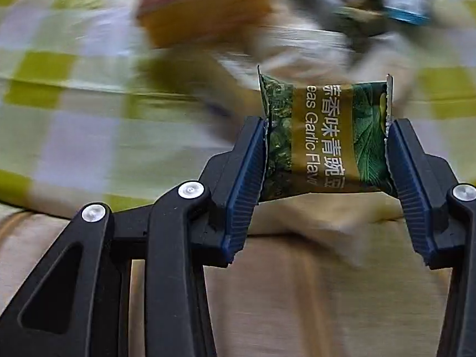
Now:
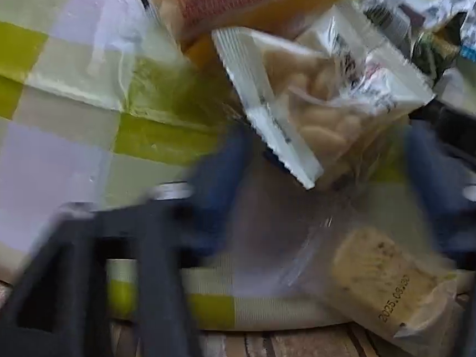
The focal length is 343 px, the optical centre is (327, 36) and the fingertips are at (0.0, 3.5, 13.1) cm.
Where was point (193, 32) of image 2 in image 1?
[174, 35]
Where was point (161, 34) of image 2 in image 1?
[154, 40]
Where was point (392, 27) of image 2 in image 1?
[319, 8]
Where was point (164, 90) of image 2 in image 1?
[157, 75]
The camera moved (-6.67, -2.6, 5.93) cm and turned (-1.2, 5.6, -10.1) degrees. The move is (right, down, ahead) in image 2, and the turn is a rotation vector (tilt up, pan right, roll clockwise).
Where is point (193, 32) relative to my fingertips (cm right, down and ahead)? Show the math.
Match in image 1: (174, 35)
Lens distortion: too large to triangulate
Estimated depth ~ 13.8 cm
Right of the camera ~ -5.7 cm
Down from the camera ~ -0.2 cm
From the fingertips = (right, down, depth) - fingertips = (-5.7, -0.2, 13.8) - (0.0, 3.5, 13.1) = (-5.7, -3.7, 0.7) cm
Between the fingers? no
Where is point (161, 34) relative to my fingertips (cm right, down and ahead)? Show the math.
Match in image 1: (154, 40)
Lens distortion: too large to triangulate
Estimated depth ~ 17.5 cm
Right of the camera ~ -9.2 cm
Down from the camera ~ -0.1 cm
From the fingertips = (right, down, depth) - fingertips = (-9.2, -0.1, 17.5) - (0.0, 3.5, 13.1) = (-9.2, -3.6, 4.4) cm
Between the fingers? no
